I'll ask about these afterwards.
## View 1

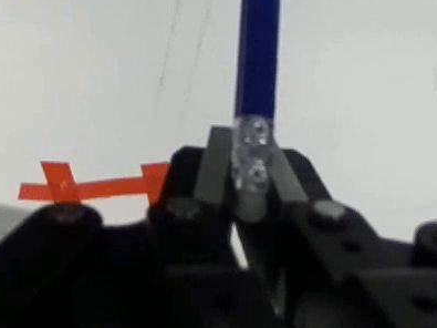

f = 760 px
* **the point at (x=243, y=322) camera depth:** 0.096 meters
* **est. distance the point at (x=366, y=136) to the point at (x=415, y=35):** 0.079 meters
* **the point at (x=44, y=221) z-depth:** 0.122 meters
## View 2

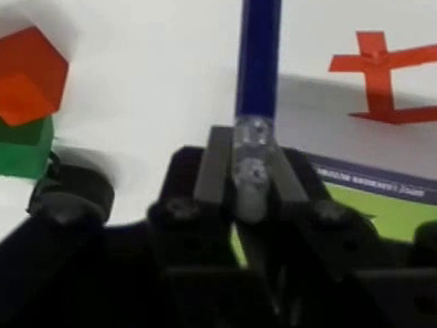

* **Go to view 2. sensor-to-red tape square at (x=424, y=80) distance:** 0.586 meters
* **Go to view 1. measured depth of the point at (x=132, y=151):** 0.484 meters
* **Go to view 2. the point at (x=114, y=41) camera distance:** 0.566 meters
